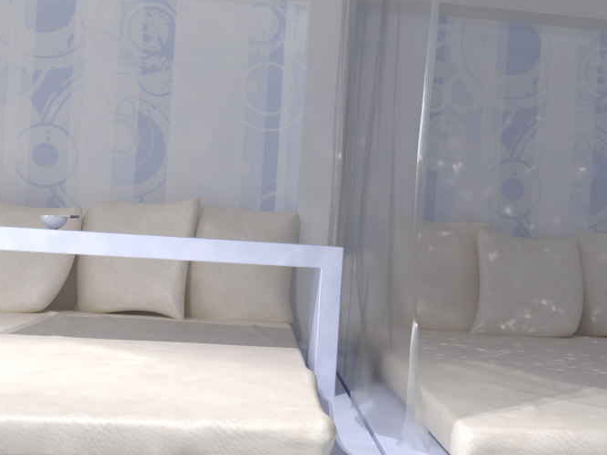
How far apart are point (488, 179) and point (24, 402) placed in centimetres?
272

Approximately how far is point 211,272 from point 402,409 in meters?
1.73

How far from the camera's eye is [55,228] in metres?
2.61

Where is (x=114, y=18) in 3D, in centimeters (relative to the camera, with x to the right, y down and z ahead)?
(-86, -95, 379)

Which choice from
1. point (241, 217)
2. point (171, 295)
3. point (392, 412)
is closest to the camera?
point (392, 412)

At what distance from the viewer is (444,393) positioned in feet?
6.59

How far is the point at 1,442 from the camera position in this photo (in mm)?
1578

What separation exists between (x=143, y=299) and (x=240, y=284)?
402mm

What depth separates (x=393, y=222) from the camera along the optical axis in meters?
1.80

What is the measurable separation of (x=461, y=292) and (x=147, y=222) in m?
1.40

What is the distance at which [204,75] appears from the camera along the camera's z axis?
381 cm

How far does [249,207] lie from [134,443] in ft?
7.50

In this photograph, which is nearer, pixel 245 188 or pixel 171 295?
pixel 171 295

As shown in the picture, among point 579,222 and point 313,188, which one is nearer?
point 313,188

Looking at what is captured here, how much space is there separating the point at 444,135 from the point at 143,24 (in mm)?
1500

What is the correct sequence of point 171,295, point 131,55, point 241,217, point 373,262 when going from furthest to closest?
point 131,55 > point 241,217 > point 171,295 > point 373,262

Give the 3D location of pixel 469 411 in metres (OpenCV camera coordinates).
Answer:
(0.38, 0.42, 1.80)

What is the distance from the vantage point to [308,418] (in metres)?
1.67

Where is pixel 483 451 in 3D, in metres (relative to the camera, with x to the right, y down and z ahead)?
(0.37, 0.46, 1.63)

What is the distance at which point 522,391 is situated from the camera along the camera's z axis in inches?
79.8

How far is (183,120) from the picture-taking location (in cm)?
381

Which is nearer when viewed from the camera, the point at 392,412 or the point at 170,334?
the point at 392,412

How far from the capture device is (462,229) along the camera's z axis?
365 centimetres
